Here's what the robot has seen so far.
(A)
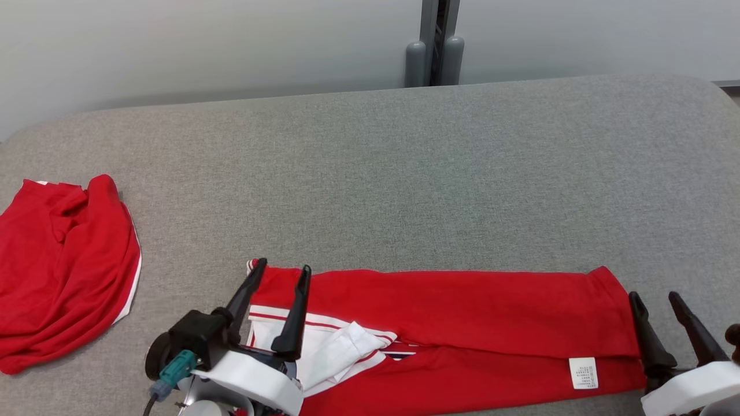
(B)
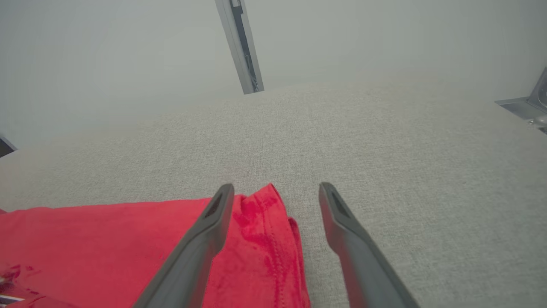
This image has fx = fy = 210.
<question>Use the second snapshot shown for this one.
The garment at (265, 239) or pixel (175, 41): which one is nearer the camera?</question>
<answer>The garment at (265, 239).</answer>
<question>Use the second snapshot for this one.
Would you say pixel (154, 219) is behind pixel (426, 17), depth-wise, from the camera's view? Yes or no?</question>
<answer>No.</answer>
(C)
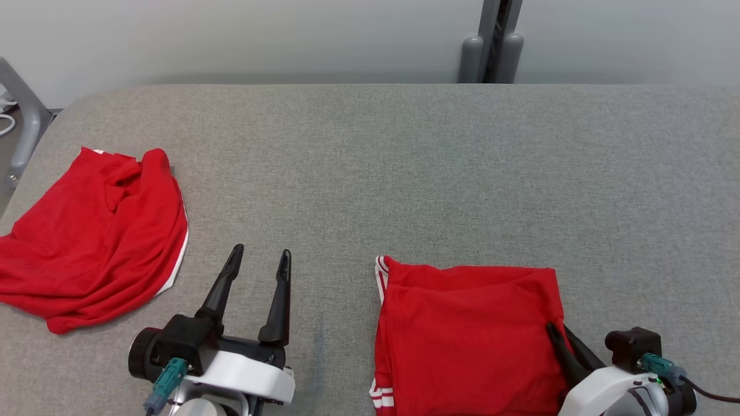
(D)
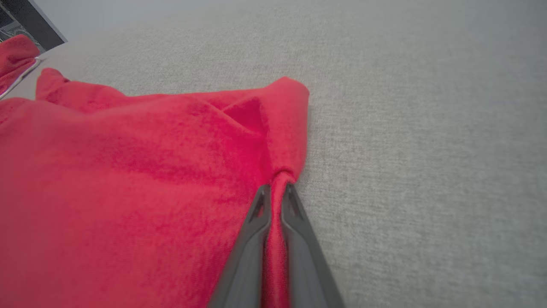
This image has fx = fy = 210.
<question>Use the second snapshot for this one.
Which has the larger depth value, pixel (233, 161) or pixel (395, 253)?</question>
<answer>Pixel (233, 161).</answer>
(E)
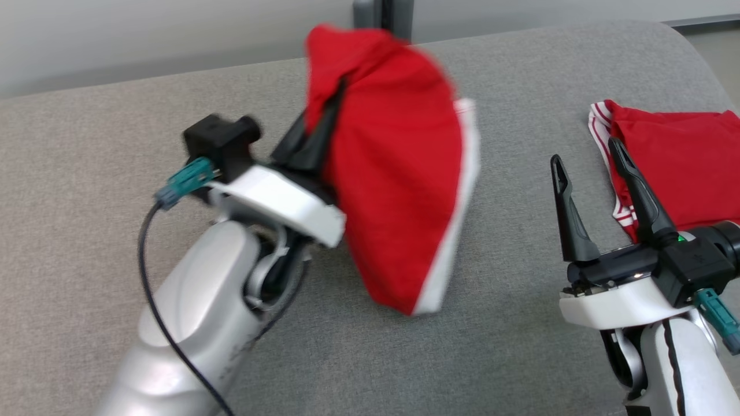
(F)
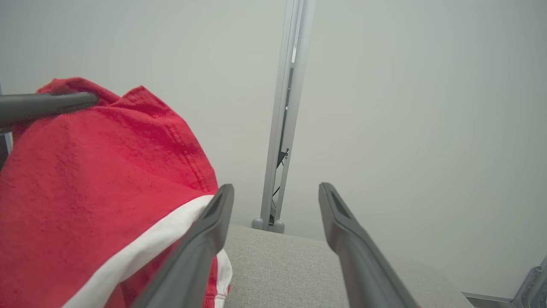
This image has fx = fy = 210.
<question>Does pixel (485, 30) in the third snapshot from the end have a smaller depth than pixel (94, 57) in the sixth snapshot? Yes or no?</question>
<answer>Yes.</answer>
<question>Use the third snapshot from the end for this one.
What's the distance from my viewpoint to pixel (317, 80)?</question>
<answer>0.135 m.</answer>
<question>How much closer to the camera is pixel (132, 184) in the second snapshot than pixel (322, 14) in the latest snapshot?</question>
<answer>0.329 m.</answer>
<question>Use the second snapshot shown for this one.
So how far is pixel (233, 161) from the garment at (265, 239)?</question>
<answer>0.116 m.</answer>
